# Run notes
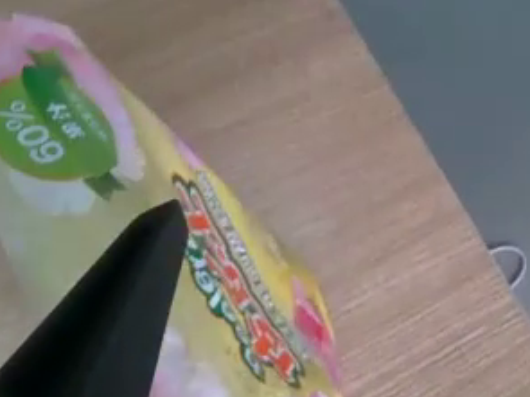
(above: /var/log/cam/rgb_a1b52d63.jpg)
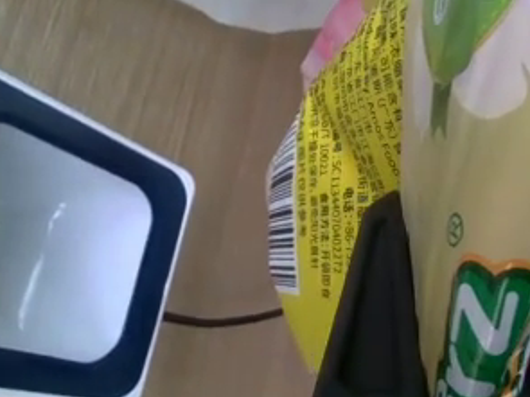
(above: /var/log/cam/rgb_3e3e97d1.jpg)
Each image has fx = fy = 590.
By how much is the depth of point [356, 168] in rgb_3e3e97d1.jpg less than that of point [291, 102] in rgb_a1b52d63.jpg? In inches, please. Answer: 8.9 inches
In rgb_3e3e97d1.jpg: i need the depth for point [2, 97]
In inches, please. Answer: 6.5 inches
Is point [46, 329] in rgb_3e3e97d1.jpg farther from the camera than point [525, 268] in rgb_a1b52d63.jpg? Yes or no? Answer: no
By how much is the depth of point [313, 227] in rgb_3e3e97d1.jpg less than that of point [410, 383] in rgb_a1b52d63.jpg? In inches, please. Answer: 6.8 inches
